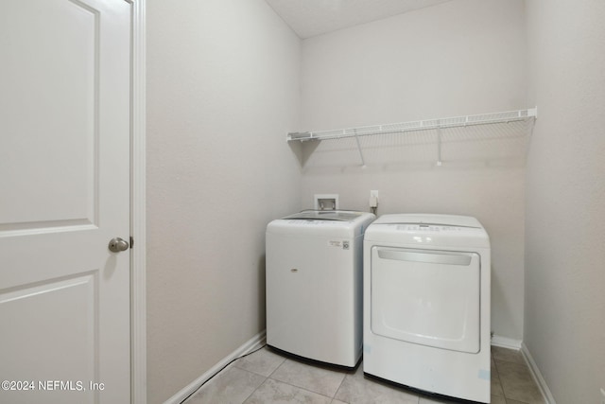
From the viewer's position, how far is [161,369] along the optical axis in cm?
134

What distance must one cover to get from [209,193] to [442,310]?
1424 millimetres

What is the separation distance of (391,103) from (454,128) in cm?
52

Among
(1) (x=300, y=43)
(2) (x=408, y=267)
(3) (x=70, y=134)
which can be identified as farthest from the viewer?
(1) (x=300, y=43)

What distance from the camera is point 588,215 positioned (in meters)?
1.05

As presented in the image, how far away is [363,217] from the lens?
6.40ft

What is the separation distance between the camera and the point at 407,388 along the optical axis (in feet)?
5.01

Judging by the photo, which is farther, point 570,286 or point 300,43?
point 300,43

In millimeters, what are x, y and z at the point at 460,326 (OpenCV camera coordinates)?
(800, 630, 1384)

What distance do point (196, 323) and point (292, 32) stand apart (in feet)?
8.10

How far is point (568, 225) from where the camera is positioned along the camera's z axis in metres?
1.21

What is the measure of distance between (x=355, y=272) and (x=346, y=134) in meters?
1.13

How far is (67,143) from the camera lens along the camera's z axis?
3.28 feet

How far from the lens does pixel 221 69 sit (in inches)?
66.7

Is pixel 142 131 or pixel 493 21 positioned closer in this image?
pixel 142 131

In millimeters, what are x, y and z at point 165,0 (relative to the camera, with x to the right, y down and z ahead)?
(-671, -989, 1346)

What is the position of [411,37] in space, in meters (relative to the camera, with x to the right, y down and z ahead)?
(0.87, -1.32, 2.19)

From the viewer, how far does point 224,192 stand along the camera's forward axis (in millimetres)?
1725

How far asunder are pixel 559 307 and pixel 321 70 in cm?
236

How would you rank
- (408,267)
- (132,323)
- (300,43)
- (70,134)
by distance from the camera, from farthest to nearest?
1. (300,43)
2. (408,267)
3. (132,323)
4. (70,134)

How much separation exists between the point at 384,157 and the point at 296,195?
85 centimetres

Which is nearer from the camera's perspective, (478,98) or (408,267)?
(408,267)

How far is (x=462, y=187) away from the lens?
204 cm
